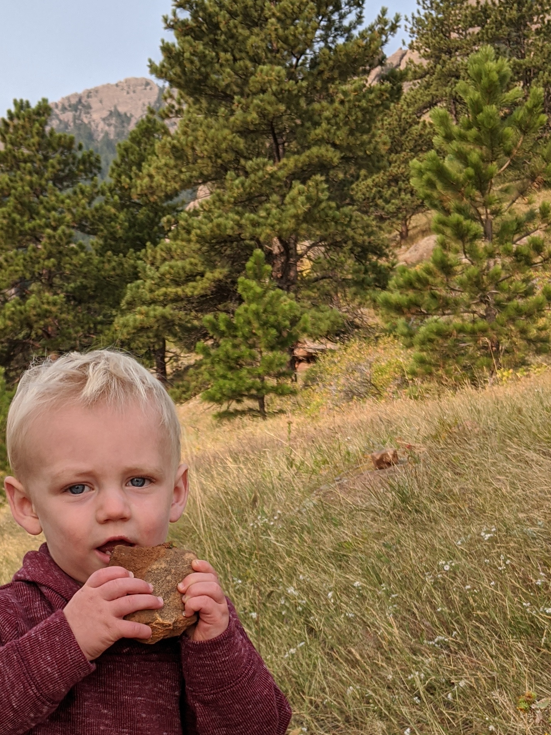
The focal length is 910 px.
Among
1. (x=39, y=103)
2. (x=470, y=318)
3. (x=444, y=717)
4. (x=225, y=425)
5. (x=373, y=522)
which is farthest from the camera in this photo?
(x=39, y=103)

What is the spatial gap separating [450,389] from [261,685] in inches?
406

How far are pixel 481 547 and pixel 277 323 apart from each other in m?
10.7

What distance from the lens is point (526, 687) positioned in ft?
9.63

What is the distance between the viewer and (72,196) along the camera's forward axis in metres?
21.9

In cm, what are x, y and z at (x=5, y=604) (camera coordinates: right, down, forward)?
(-47, 41, 151)

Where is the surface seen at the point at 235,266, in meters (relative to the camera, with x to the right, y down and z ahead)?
(-0.83, -1.94, 18.73)

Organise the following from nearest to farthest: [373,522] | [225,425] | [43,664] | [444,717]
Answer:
[43,664] < [444,717] < [373,522] < [225,425]

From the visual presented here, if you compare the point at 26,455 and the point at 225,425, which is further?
the point at 225,425

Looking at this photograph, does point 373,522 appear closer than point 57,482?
No

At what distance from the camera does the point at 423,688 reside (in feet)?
10.6

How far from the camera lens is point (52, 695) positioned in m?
1.32

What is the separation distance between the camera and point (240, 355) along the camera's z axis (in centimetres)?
1467

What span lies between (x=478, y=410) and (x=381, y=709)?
3.92 meters

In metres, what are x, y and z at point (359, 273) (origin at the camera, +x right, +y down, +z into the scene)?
(1.68, -1.82, 19.23)

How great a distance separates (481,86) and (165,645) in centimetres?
1082

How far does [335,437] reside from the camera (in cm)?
800

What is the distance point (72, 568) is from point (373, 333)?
17.8 m

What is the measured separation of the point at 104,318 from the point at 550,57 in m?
19.0

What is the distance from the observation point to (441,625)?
3.60 m

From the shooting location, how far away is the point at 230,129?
60.2ft

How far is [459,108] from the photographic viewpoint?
32.0 metres
